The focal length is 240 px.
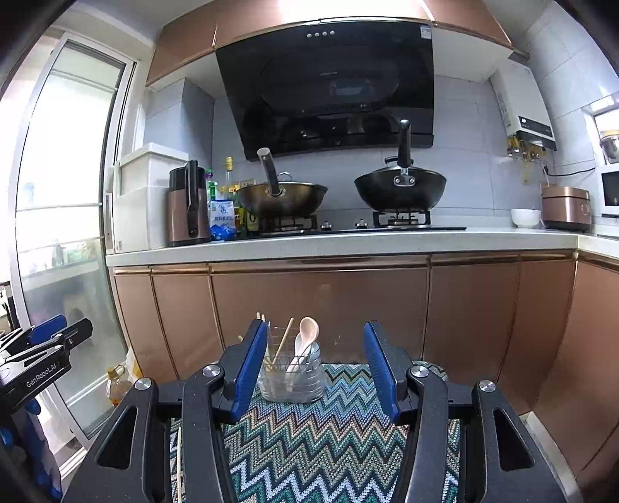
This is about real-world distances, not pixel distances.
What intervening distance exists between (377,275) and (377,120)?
737 mm

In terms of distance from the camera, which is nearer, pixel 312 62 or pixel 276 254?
pixel 276 254

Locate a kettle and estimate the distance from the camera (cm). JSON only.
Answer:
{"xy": [187, 205], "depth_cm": 63.6}

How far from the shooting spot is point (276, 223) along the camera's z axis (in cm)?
103.8

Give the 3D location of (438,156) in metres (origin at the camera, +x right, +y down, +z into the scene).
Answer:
(0.596, -0.519, 0.957)

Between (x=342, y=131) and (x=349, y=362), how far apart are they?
3.013 feet

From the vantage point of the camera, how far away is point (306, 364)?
437 millimetres

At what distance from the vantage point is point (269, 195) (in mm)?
699

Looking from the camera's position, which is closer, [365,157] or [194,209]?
[194,209]

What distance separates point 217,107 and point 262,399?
1423mm

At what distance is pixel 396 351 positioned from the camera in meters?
0.091

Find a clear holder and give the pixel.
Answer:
(291, 377)

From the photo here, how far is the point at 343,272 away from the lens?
54.8 centimetres

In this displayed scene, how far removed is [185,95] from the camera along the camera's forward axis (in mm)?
799

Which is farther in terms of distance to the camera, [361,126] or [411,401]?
[361,126]

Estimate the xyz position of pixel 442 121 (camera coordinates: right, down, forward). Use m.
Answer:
(0.635, -0.710, 0.915)

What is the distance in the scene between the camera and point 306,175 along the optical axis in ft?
3.558

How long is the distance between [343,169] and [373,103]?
357 mm

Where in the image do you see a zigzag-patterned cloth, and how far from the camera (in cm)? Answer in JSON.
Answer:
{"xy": [329, 437], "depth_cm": 34.7}

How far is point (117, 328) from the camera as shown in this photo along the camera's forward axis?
0.882 meters
